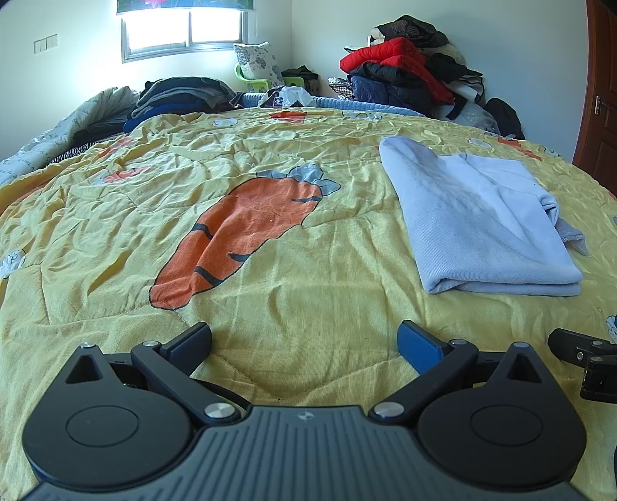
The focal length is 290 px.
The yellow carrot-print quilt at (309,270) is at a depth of 184 millimetres.
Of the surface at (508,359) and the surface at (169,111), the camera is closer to the surface at (508,359).
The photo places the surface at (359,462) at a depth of 44 millimetres.
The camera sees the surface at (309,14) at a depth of 2008 millimetres.
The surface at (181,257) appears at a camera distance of 191 millimetres.
